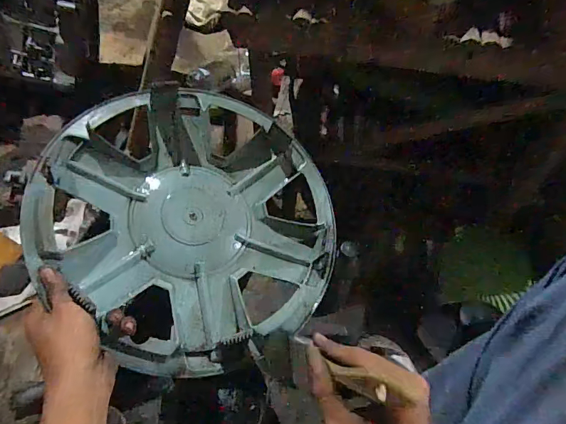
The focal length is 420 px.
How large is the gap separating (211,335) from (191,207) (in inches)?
6.07

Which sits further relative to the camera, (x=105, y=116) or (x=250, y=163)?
(x=250, y=163)

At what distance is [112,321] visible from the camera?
38.8cm

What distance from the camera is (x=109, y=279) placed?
1.428ft

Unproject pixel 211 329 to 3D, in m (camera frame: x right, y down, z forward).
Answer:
(-0.080, 0.129, 0.452)

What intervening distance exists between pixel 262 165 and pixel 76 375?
0.330m

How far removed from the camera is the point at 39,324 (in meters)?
0.361

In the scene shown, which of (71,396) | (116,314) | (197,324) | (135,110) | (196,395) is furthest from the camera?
(196,395)

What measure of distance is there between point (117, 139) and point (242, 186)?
0.543ft

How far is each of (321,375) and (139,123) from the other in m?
0.365

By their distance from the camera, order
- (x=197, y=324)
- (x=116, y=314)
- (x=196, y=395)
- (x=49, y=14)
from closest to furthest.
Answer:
(x=116, y=314), (x=197, y=324), (x=196, y=395), (x=49, y=14)

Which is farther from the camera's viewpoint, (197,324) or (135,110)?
(135,110)

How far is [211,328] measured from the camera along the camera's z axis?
0.453 m

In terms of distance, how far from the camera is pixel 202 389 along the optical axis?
2.547 ft

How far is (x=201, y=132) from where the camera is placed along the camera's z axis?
54.8 centimetres

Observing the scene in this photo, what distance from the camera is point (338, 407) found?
338 mm

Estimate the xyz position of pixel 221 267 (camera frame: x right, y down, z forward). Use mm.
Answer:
(-75, 66, 491)

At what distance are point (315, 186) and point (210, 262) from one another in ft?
0.553

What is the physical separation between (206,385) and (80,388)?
477 millimetres

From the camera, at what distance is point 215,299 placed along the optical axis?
47.1cm

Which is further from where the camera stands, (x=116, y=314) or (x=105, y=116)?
(x=105, y=116)

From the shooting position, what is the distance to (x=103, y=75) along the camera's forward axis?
3.577 ft

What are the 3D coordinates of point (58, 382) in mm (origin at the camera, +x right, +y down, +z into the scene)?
(-186, 141, 334)
